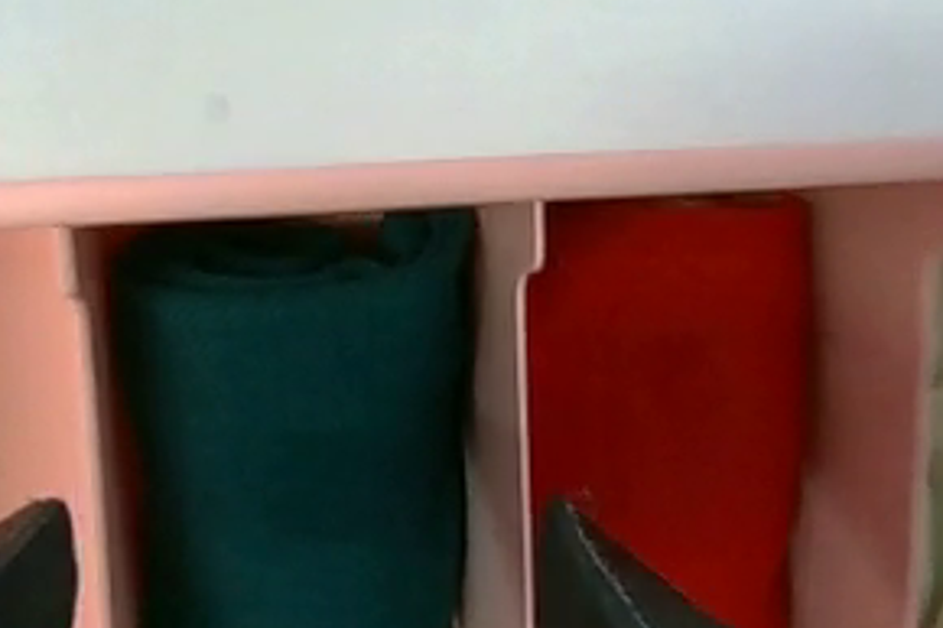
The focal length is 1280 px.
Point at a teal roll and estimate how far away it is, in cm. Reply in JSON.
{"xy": [294, 353], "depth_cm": 18.4}
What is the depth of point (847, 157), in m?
0.160
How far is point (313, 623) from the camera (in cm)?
20.2
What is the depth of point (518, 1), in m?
0.231
